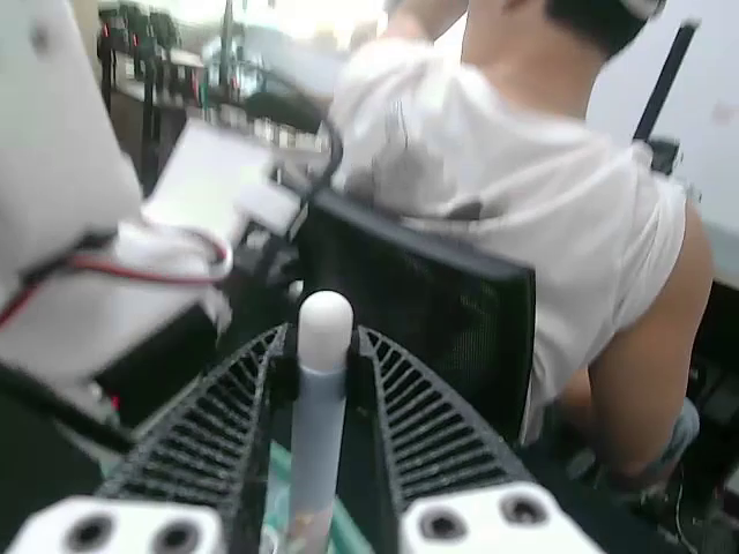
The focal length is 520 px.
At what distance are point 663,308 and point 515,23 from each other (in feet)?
0.972

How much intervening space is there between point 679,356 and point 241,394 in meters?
0.477

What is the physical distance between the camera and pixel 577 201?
43.7 cm

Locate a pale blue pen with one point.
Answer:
(315, 438)

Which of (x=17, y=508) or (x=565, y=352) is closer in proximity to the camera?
(x=17, y=508)

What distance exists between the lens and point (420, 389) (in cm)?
11.3

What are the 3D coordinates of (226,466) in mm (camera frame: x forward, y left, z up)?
(89, 26, -32)

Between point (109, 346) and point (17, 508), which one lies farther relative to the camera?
point (17, 508)

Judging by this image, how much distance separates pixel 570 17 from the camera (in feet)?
1.547

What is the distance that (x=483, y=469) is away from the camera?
0.087m

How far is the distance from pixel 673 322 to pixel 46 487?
502 mm

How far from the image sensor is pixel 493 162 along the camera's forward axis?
0.479 meters

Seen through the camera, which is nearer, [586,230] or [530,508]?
[530,508]

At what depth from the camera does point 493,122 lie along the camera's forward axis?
18.82 inches

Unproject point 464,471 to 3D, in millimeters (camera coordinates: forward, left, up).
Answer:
(87, -14, -32)

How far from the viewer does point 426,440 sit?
3.73 inches

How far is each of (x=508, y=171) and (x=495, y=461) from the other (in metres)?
0.417

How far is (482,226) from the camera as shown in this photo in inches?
18.71
